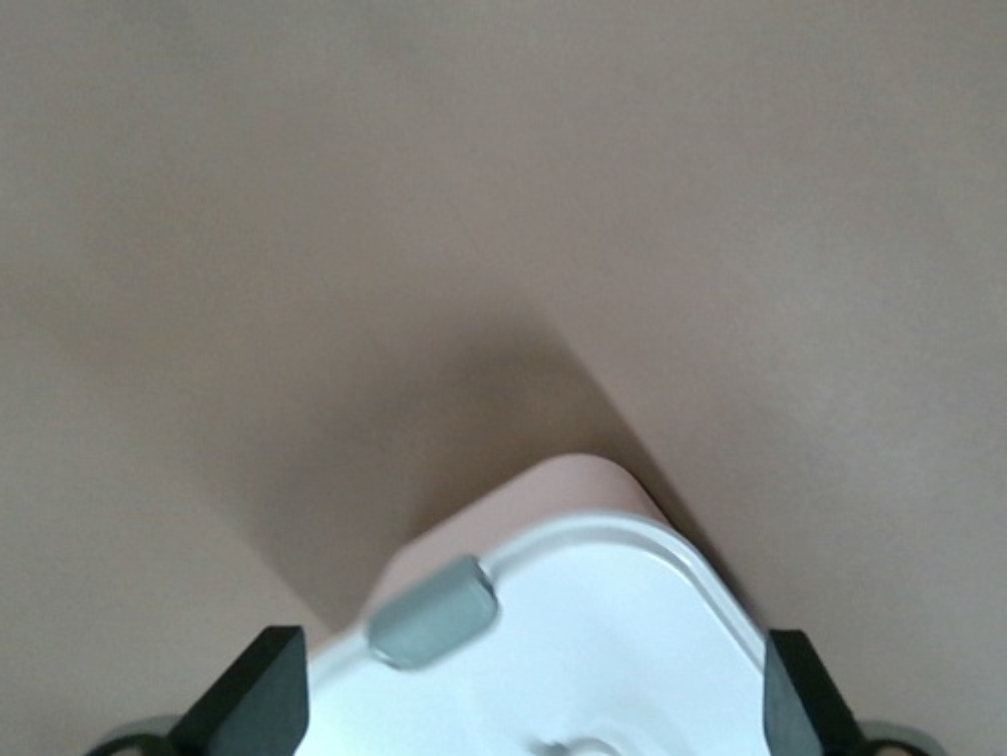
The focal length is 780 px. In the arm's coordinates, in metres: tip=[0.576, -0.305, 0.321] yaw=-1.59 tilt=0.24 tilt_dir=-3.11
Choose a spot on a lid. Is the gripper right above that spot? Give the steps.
Lid: pixel (558, 694)
Spot straight below the gripper: (559, 311)
Offset right in the picture ≈ -0.003 m
Offset up in the picture ≈ -0.159 m
Picture right, in the arm's axes = (cos(yaw), sin(yaw)) = (cos(-1.59), sin(-1.59)) = (-0.019, -1.000)
Picture up, in the arm's axes = (-sin(yaw), cos(yaw)) = (1.000, -0.019)
Move = offset right * picture right + offset up * picture up = -0.003 * (-0.019, -1.000) + (-0.159) * (1.000, -0.019) = (-0.159, 0.006) m
New position = tip + move = (0.576, -0.305) + (-0.159, 0.006) = (0.417, -0.299) m
Length of the move = sqrt((-0.159)^2 + 0.006^2) = 0.159 m
Lined up (within 0.02 m)? 0.159 >= 0.02, so no
